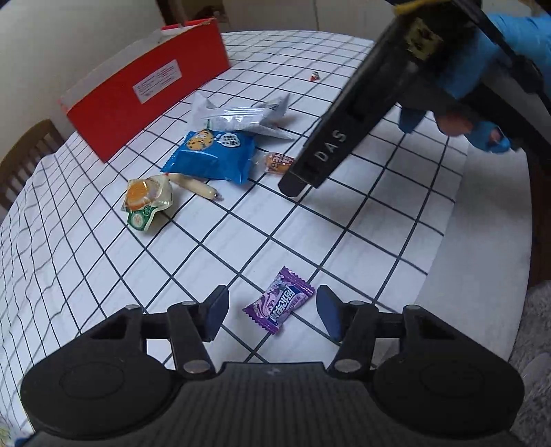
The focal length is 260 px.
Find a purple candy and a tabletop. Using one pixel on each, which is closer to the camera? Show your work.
Purple candy: at (279, 300), depth ~ 16.8 cm
Tabletop: at (103, 261), depth ~ 22.7 cm
Compare the depths: 16.8 < 22.7
Answer: purple candy
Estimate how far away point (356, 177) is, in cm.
22.0
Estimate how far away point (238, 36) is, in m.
0.520
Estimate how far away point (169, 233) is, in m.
0.227
